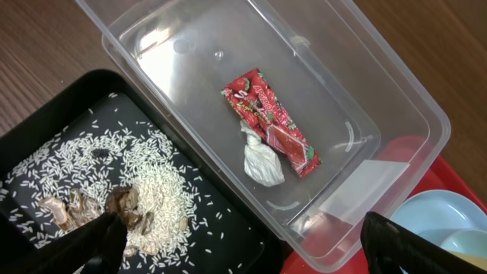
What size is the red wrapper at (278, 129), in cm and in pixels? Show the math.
Real span ~ 13.4 cm
Edges: (238, 78), (310, 171)
Span in the image = sqrt((310 - 238)**2 + (171 - 78)**2) = 118 px
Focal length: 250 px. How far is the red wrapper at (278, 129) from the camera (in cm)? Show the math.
Distance = focal length * real span / span in the image = 250 * 13.4 / 118 = 28.4 cm
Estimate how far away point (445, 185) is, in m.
0.329
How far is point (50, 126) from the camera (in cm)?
24.5
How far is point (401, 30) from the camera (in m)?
0.357
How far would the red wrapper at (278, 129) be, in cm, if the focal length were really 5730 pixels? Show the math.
Distance = focal length * real span / span in the image = 5730 * 13.4 / 118 = 650.7 cm
